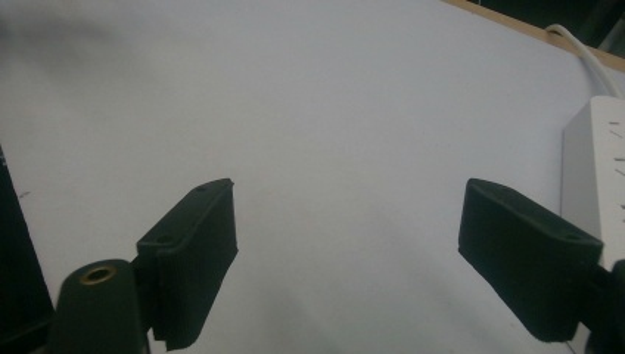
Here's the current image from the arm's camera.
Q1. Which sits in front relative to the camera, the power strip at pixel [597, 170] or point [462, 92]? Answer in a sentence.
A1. Of the two, the power strip at pixel [597, 170] and point [462, 92], the one nearest the camera is the power strip at pixel [597, 170].

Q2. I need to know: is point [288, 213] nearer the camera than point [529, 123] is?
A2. yes

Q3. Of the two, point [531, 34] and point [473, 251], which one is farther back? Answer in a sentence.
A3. From the camera's viewpoint, the farther of point [531, 34] and point [473, 251] is point [531, 34].

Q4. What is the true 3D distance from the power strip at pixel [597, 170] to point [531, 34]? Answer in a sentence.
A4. Going straight from the power strip at pixel [597, 170] to point [531, 34] covers 325 mm.

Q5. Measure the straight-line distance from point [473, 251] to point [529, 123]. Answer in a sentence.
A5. The real-world distance between point [473, 251] and point [529, 123] is approximately 227 mm.

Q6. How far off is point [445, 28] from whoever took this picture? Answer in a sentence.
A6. The distance from the camera to point [445, 28] is 380 mm.

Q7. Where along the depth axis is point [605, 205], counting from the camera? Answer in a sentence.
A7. From the lens, point [605, 205] is about 165 mm away.

